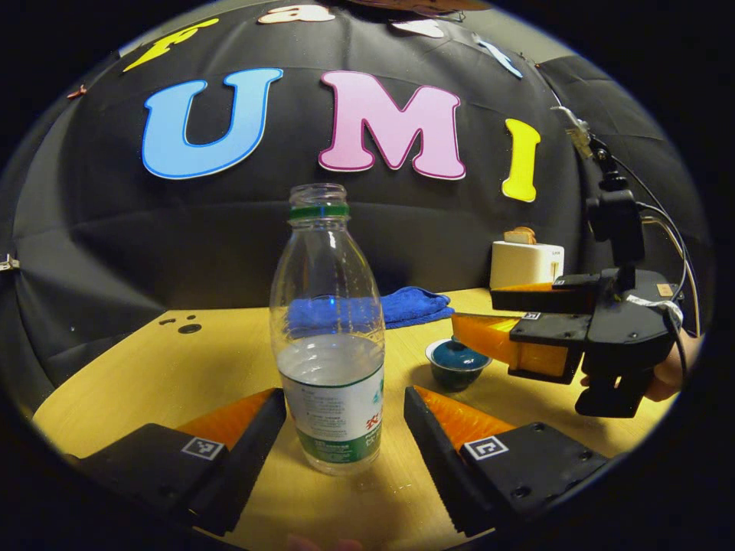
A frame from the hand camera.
- depth of the point at 318,387: 4.5 inches
- camera distance the point at 400,112 minus the point at 233,406: 13.1 inches
- distance camera to the point at 365,378: 4.7 inches
- depth at the point at 497,432: 3.1 inches
- the point at 352,208 to the point at 497,432 dist: 19.5 inches
- the point at 372,431 camera range: 5.2 inches
- distance between the point at 233,406 and the point at 372,431: 3.5 inches
- measured distance the point at 400,112 to the point at 365,378: 22.9 inches
